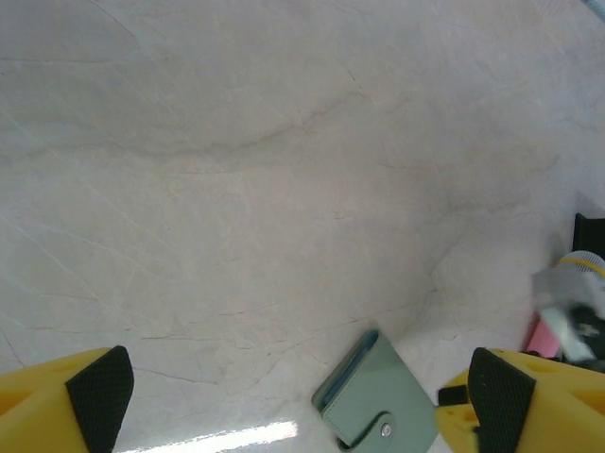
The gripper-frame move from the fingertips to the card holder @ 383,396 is 2.6 inches right, 6.7 inches down and 5.1 inches forward.
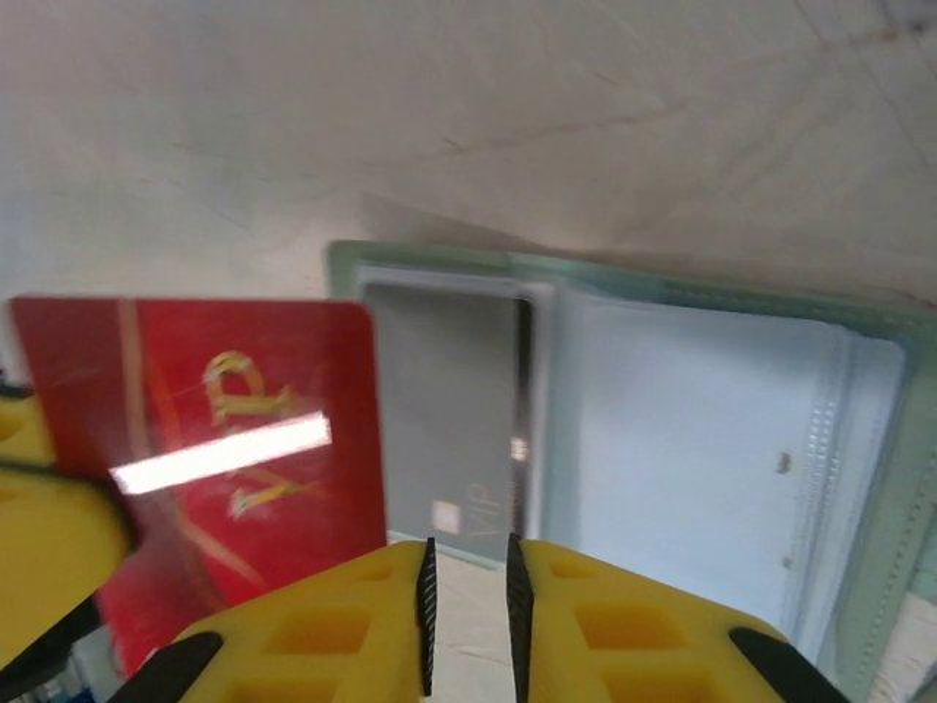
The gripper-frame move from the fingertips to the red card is 1.6 inches left, 0.6 inches up and 0.3 inches forward.
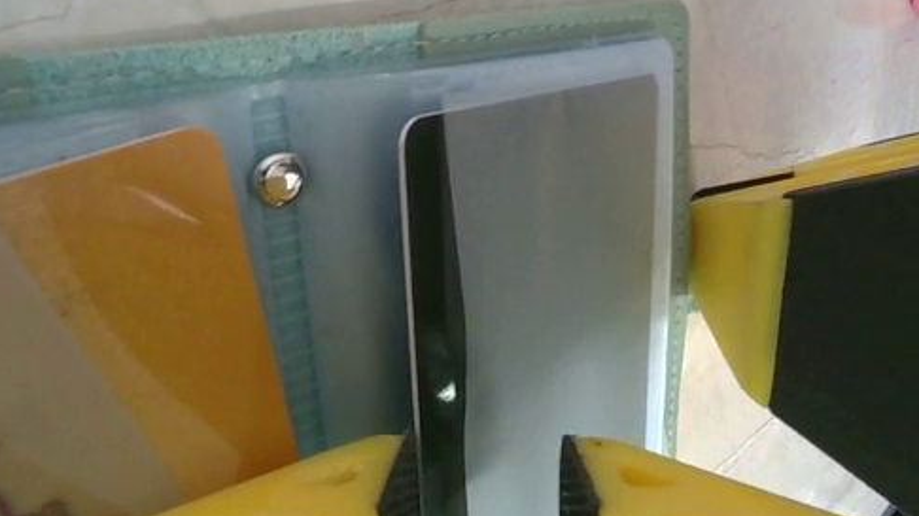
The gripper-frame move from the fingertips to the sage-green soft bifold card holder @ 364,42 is 0.6 inches left, 1.9 inches up and 0.9 inches forward.
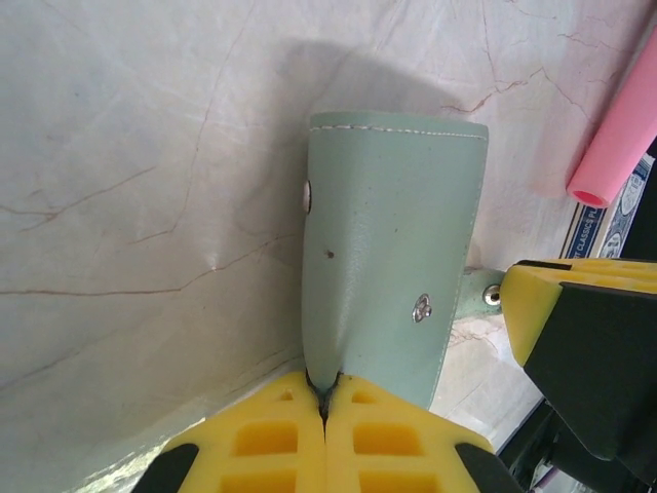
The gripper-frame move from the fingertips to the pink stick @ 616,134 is 6.0 inches right, 1.4 inches up and 5.6 inches forward.
